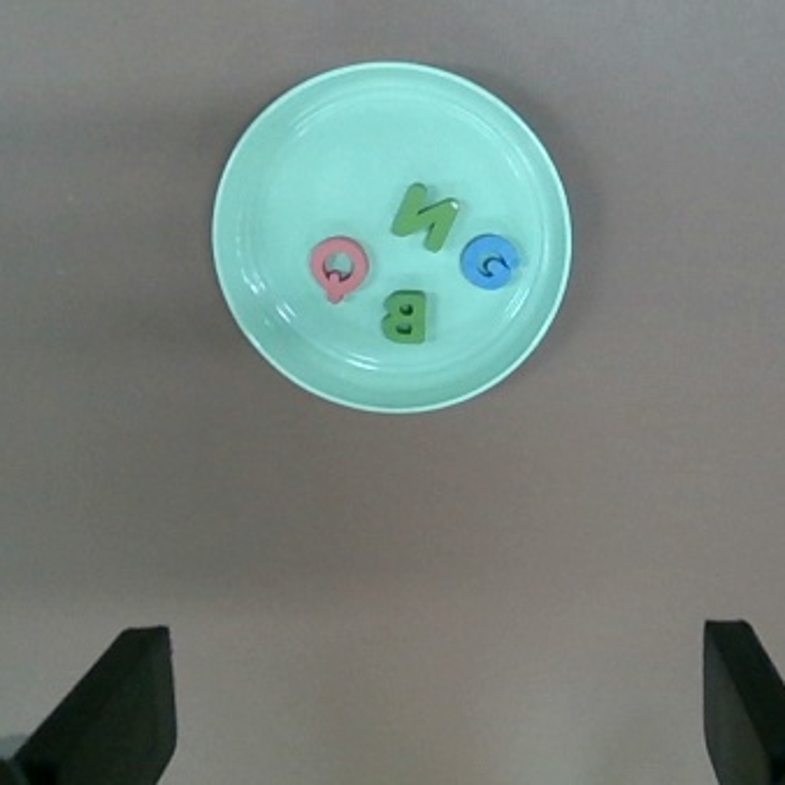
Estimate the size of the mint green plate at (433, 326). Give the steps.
True size ≈ 19.6 cm
Edge pixels: (214, 238), (570, 238)
Size in pixels = 570 - 214 = 356 px
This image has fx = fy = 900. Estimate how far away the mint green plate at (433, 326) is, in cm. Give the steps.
Depth = focal length * true size / size in pixels = 900 * 19.6 / 356 = 49.6 cm
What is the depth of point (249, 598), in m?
0.59
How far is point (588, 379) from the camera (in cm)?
54.8
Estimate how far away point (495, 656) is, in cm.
60.7
